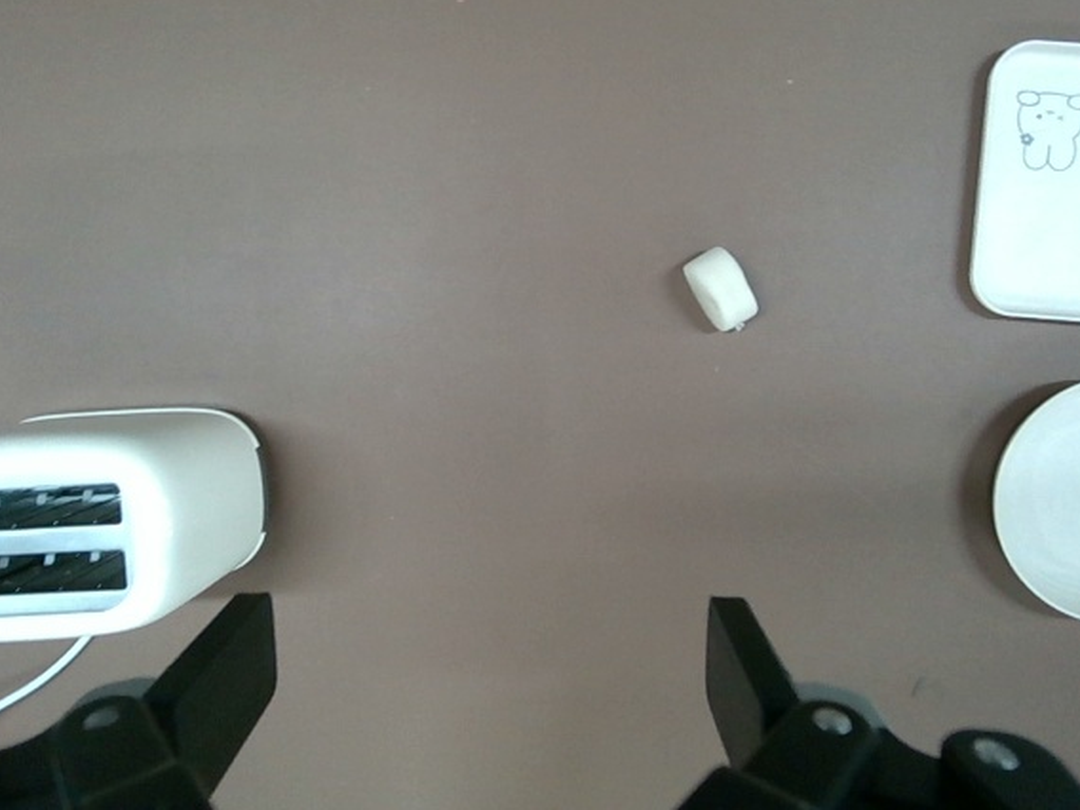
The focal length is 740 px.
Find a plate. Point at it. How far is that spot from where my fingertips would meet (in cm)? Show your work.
Where the fingertips would meet: pixel (490, 640), depth: about 16.4 cm
Plate: pixel (1069, 466), depth: about 60.0 cm
Ahead = object depth - fingertip depth = 60.0 - 16.4 = 43.6 cm
Right of the fingertips: about 44.8 cm
Down from the fingertips: about 2.4 cm
Total distance = sqrt(ahead^2 + right^2 + down^2) = sqrt(43.6^2 + 44.8^2 + 2.4^2) = 62.6 cm
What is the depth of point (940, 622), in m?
0.610
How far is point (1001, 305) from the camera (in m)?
0.597
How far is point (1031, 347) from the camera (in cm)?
60.3
